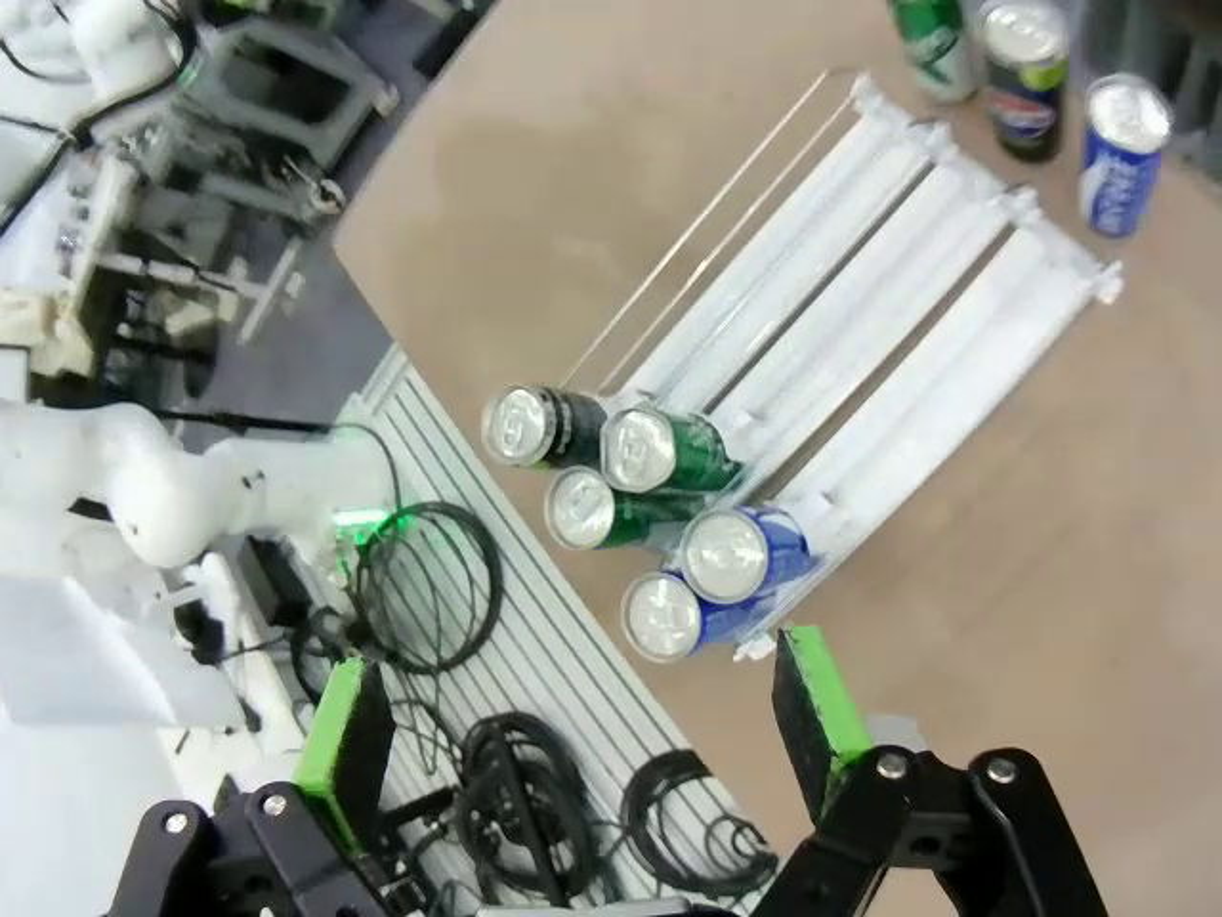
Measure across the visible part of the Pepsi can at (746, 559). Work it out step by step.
Actual size ≈ 4.7 cm
Endpoints: (731, 508), (757, 592)
Size in pixels = √((757 - 731)² + (592 - 508)²) = 88 px
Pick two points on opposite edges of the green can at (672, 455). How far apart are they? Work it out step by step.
Actual size ≈ 4.2 cm
Endpoints: (672, 415), (672, 488)
Size in pixels = 488 - 415 = 73 px
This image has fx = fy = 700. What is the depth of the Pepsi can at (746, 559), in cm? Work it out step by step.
Depth = focal length × actual size / size in pixels = 700 × 4.7 / 88 = 37.4 cm
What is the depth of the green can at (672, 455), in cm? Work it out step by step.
Depth = focal length × actual size / size in pixels = 700 × 4.2 / 73 = 40.3 cm
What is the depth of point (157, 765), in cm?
123.5
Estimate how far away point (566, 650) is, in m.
0.772
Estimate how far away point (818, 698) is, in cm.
11.1
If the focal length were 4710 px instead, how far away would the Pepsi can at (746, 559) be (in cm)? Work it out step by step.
Depth = focal length × actual size / size in pixels = 4710 × 4.7 / 88 = 251.6 cm
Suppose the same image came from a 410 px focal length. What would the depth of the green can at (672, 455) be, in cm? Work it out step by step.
Depth = focal length × actual size / size in pixels = 410 × 4.2 / 73 = 23.6 cm
